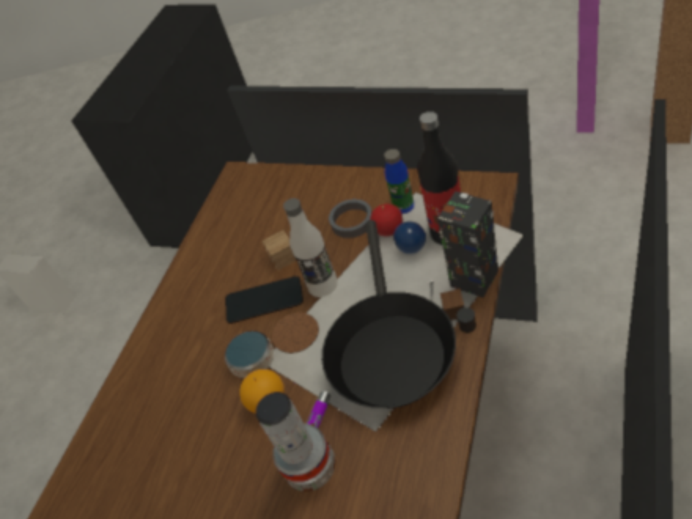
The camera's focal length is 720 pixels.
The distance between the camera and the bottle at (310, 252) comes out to 1.34 m.
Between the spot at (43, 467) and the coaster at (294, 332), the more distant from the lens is the spot at (43, 467).
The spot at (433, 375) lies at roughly 1.26 m from the camera.
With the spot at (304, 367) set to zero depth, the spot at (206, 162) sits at 1.33 m.
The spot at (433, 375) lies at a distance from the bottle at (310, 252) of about 0.32 m.
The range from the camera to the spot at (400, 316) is 1.36 m.
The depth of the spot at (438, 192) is 1.34 m.
